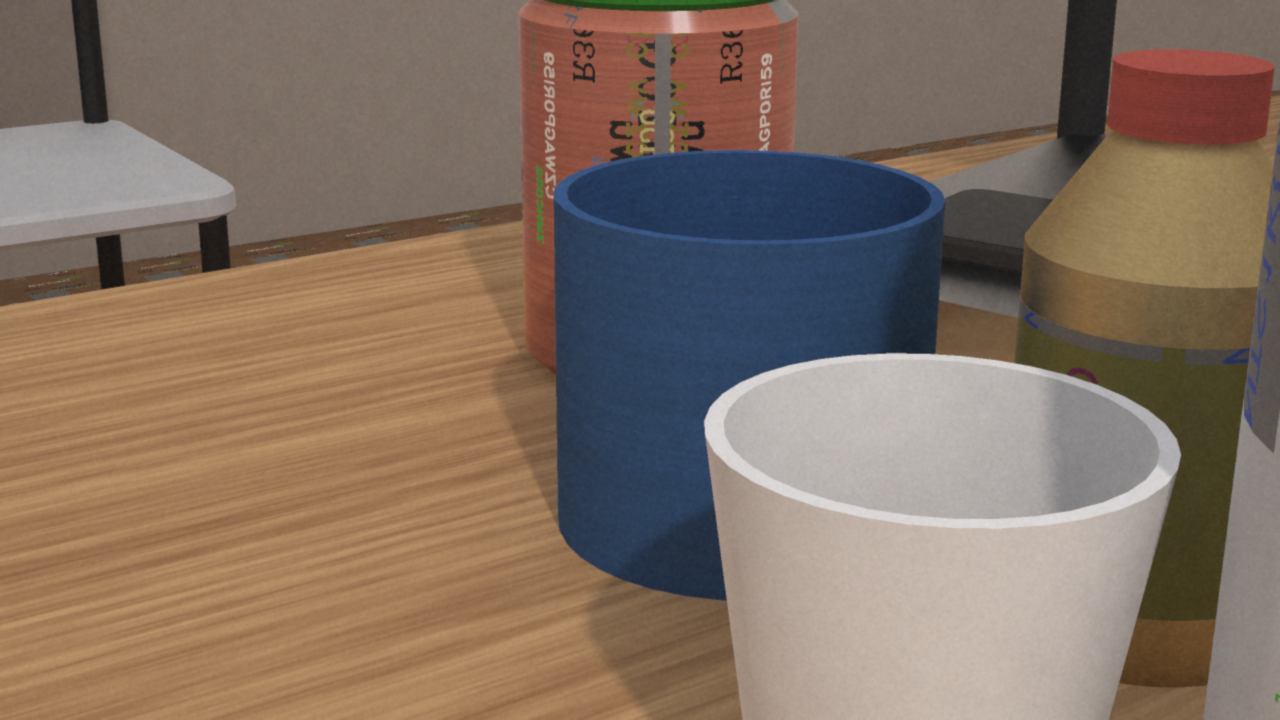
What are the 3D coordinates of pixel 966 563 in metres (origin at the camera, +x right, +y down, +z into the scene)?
(0.045, 0.028, 0.237)

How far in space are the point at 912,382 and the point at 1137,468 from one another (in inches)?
1.72

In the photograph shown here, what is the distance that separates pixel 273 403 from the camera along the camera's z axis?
0.499m

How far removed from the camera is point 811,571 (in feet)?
0.808

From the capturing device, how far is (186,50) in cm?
306.1

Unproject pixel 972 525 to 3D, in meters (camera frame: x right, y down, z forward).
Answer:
(0.045, 0.022, 0.235)

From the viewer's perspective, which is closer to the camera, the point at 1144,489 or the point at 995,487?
the point at 1144,489

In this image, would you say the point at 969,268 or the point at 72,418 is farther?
the point at 969,268

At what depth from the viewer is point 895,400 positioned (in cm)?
30.1

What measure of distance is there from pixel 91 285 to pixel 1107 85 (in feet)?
8.151

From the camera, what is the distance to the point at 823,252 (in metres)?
0.359

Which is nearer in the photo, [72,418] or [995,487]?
[995,487]

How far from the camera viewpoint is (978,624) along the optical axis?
241 millimetres

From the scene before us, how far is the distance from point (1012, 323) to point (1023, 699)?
283 millimetres

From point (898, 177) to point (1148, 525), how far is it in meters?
0.181

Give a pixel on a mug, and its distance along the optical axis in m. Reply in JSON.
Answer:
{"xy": [713, 325], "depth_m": 0.363}

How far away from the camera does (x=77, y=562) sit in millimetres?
401

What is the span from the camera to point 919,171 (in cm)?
77.7
